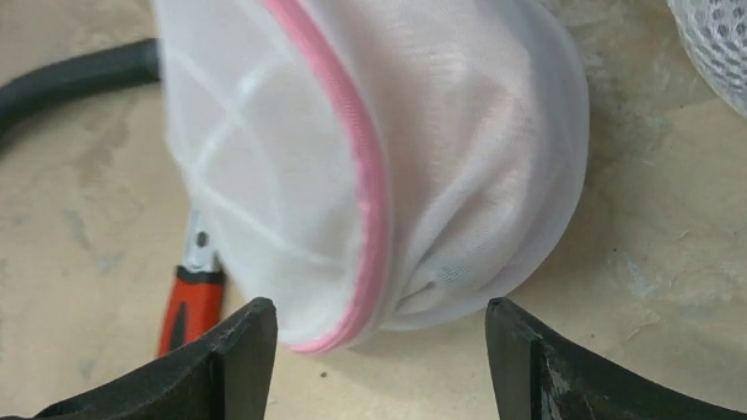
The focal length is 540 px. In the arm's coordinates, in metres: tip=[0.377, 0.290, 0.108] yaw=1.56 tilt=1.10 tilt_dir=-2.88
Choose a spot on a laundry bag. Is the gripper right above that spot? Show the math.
Laundry bag: pixel (374, 79)
Where the gripper would land: (424, 310)
Gap right in the picture ≈ 0.005 m, ignoring height (the point only appears left of the landing spot because of the viewpoint)
Gap up in the picture ≈ 0.060 m
Picture right, in the arm's axes = (cos(yaw), sin(yaw)) = (cos(1.56), sin(1.56)) = (0.011, 1.000)
Picture up, in the arm's axes = (-sin(yaw), cos(yaw)) = (-1.000, 0.011)
Move = gap right × picture right + gap up × picture up = 0.005 × (0.011, 1.000) + 0.060 × (-1.000, 0.011) = (-0.060, 0.006) m
Goal = tip + move = (0.377, 0.290) + (-0.060, 0.006) = (0.317, 0.296) m
Length of the move = √((-0.060)² + 0.006²) = 0.060 m
Lined up (within 0.02 m)? 0.060 ≥ 0.02, so no
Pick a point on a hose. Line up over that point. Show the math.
Hose: pixel (121, 66)
Where the gripper would land: (424, 310)
Gap right in the picture ≈ -0.208 m
Gap up in the picture ≈ 0.148 m
Picture right, in the arm's axes = (cos(yaw), sin(yaw)) = (cos(1.56), sin(1.56)) = (0.011, 1.000)
Picture up, in the arm's axes = (-sin(yaw), cos(yaw)) = (-1.000, 0.011)
Move = gap right × picture right + gap up × picture up = -0.208 × (0.011, 1.000) + 0.148 × (-1.000, 0.011) = (-0.150, -0.206) m
Goal = tip + move = (0.377, 0.290) + (-0.150, -0.206) = (0.227, 0.084) m
Length of the move = √((-0.150)² + (-0.206)²) = 0.255 m
Lined up to begin with (within 0.02 m)? 0.255 ≥ 0.02, so no
